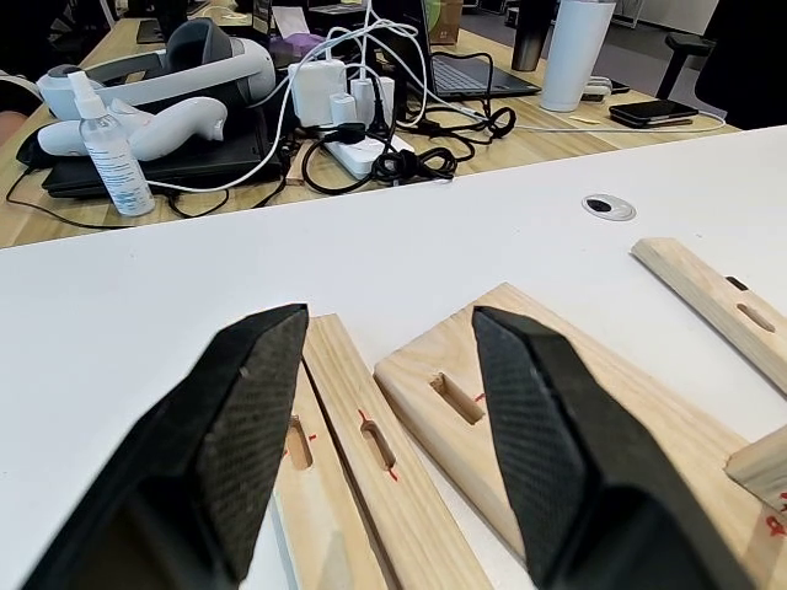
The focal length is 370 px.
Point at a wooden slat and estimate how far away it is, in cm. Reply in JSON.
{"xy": [427, 550], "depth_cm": 17.2}
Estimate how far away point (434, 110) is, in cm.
68.9
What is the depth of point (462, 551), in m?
0.17
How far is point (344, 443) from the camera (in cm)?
20.5
